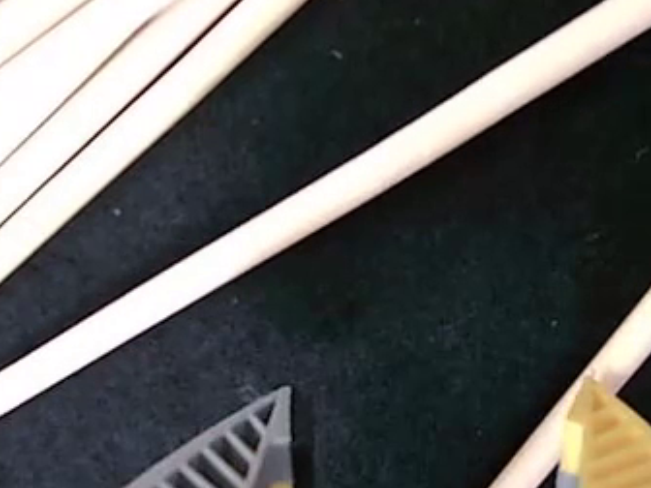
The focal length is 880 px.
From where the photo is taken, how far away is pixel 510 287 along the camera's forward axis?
131mm

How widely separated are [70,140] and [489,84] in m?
0.060

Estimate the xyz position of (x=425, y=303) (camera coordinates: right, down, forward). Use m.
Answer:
(0.015, 0.009, 0.133)

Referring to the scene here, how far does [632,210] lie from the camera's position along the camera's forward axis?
5.00 inches

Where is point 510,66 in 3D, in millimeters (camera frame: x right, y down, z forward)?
(26, -24, 122)

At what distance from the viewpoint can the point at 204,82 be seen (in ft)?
0.401

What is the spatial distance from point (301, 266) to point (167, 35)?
3.8 centimetres

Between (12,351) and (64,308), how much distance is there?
0.038 feet

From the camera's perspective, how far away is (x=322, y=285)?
0.133 m

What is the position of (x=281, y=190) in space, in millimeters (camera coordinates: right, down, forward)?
(-6, -8, 130)

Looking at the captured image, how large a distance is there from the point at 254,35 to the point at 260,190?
0.074 feet

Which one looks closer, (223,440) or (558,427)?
(223,440)

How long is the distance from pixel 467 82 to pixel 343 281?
0.113 feet

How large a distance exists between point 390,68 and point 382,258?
2.8 cm

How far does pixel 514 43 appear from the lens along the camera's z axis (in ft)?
0.399

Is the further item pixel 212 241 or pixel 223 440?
pixel 212 241

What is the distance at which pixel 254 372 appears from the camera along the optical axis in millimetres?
138

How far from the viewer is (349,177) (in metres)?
0.128

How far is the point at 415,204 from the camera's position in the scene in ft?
0.423

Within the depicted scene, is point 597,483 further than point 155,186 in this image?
No

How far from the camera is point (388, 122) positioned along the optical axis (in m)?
0.126
